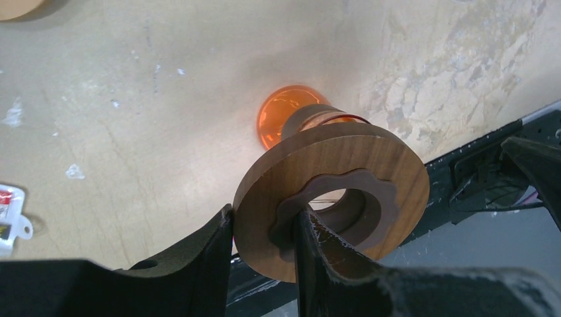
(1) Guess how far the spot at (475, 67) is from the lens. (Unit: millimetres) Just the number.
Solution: 372
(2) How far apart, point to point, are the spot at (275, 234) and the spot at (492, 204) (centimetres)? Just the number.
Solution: 46.9
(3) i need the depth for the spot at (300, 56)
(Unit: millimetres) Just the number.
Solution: 309
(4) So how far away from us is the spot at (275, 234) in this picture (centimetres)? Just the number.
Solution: 13.5
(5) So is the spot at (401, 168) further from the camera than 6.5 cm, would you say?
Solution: yes
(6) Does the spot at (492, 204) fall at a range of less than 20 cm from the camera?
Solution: no
